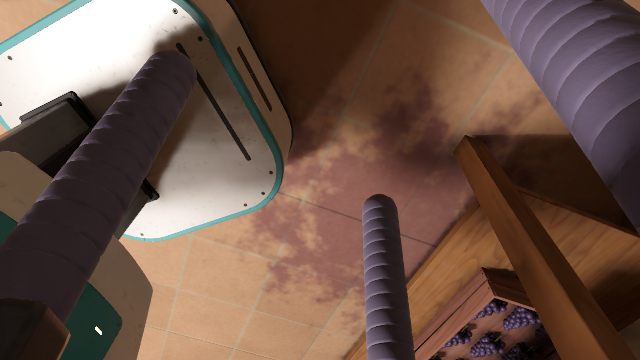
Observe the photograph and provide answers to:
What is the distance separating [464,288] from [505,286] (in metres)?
0.101

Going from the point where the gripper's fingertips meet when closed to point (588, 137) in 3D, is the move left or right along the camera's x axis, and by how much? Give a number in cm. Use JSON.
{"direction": "right", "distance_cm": 2.8}

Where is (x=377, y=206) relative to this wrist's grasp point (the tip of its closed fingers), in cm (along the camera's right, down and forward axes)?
(1.7, 4.5, 2.8)

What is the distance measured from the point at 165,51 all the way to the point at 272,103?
0.669 metres

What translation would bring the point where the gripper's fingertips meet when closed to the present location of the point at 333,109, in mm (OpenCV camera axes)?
(26, -152, 797)

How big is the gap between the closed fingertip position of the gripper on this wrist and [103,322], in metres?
0.391

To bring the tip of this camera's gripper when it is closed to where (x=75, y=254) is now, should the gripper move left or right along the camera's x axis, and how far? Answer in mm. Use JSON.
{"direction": "left", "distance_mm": 58}

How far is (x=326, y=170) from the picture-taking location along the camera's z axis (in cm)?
103.9

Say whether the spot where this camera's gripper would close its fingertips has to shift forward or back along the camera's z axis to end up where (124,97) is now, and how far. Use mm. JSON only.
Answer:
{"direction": "back", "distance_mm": 36}

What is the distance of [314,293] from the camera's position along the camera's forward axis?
134.6 cm

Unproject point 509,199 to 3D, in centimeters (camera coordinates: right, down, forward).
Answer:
(38.2, 3.9, 71.8)

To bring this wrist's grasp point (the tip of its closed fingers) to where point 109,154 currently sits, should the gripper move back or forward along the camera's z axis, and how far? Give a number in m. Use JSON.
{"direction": "back", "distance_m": 0.051}

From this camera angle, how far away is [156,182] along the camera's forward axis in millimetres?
774

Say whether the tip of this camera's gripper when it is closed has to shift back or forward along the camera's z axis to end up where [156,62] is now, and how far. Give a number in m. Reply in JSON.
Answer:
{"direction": "back", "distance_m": 0.023}

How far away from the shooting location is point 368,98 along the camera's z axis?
2.992 feet

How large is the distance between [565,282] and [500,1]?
0.608 meters

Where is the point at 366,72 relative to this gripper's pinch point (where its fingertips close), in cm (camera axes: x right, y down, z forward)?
(10.5, -23.2, 73.9)

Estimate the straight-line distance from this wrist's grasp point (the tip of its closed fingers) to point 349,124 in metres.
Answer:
0.829

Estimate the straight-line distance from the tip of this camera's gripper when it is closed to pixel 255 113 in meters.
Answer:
0.560

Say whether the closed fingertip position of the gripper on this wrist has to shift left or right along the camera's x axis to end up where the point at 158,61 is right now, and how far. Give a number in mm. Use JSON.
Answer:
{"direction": "left", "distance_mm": 61}
